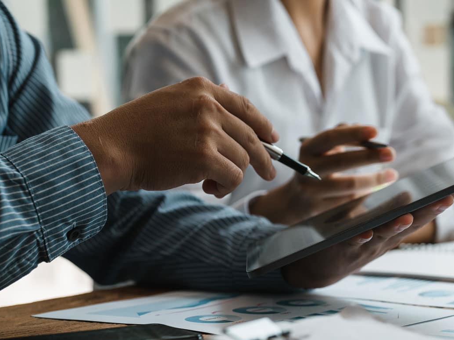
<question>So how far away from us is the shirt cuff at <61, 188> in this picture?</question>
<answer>roughly 69.0 centimetres</answer>
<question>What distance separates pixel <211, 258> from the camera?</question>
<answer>roughly 84.7 centimetres</answer>
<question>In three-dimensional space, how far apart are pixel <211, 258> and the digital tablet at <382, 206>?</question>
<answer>roughly 16.6 centimetres</answer>
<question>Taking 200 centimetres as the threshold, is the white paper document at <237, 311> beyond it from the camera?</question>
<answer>no</answer>
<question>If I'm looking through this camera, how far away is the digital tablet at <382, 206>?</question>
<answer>roughly 75.6 centimetres</answer>
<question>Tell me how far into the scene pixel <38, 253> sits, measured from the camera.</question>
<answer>roughly 69.6 centimetres</answer>
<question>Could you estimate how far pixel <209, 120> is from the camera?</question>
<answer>roughly 73.4 centimetres</answer>
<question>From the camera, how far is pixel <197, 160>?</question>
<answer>roughly 73.3 centimetres</answer>
